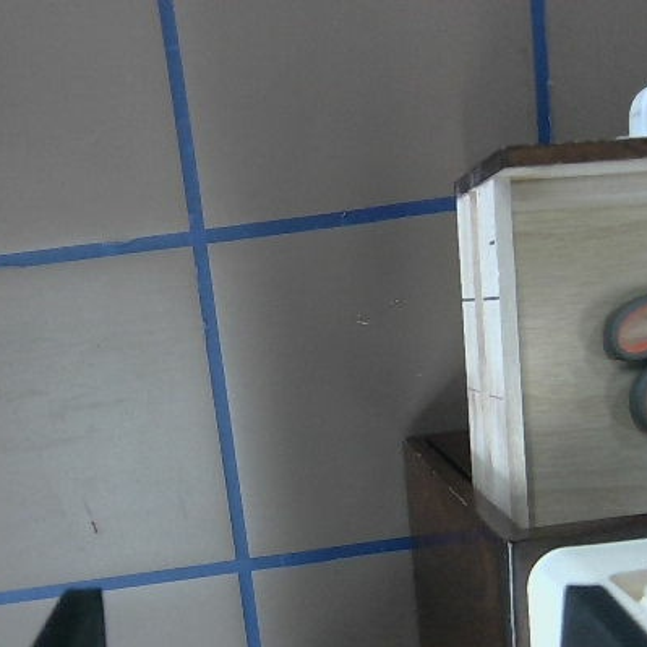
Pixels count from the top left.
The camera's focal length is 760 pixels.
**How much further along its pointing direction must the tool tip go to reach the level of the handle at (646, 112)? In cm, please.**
25 cm

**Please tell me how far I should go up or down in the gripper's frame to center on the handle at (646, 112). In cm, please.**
Up by 13 cm

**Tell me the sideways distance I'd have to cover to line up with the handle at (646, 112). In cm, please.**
Right by 16 cm

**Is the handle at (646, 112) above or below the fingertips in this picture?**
Above

